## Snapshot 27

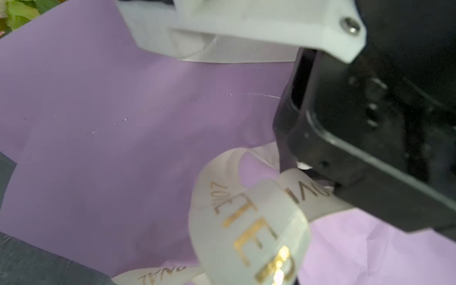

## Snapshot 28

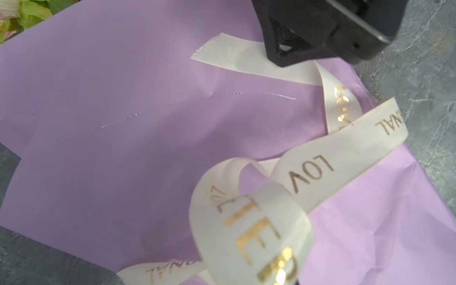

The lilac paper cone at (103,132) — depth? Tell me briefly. Looks like 19.9 cm.
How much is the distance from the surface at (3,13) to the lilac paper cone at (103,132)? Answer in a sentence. I'd say 10.6 cm.
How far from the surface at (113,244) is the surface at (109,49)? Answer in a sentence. The distance is about 13.2 cm.
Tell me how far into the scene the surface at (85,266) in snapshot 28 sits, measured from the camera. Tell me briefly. 24.3 cm from the camera.
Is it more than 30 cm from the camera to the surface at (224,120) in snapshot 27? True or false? False
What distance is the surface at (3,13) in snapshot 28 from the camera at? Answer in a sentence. I'd estimate 19.7 cm.
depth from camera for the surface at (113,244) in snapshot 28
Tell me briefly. Roughly 19.9 cm.
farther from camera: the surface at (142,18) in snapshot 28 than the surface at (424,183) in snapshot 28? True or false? True
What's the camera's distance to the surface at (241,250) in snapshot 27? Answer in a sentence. Its depth is about 7.4 cm.
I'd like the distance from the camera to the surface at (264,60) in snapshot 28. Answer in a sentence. That's 18.0 cm.
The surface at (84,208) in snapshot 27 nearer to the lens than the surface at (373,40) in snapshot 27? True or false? False
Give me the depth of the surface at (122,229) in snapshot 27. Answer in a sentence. Its depth is about 19.6 cm.
